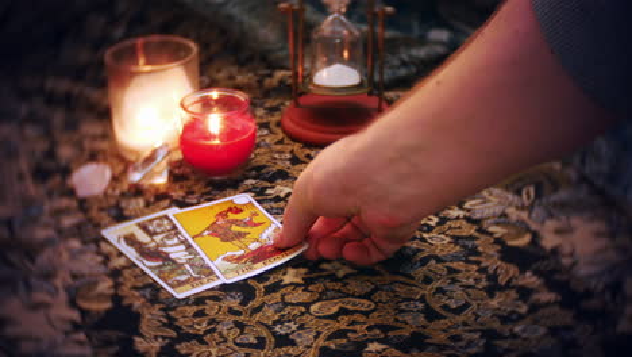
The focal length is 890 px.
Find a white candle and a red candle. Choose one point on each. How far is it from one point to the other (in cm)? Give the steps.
White candle: pixel (150, 111), depth ≈ 81.3 cm
Red candle: pixel (218, 130), depth ≈ 79.5 cm
Offset in the image plane ≈ 6.6 cm
Depth offset = 81.3 - 79.5 = 1.8 cm
Straight-line distance = √(offset in the image plane² + depth offset²) = √(6.6² + 1.8²) = 6.8 cm
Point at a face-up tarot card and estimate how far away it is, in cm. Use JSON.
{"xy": [235, 235], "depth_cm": 73.0}
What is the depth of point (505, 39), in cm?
59.2
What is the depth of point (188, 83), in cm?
82.7
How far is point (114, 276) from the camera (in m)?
0.687
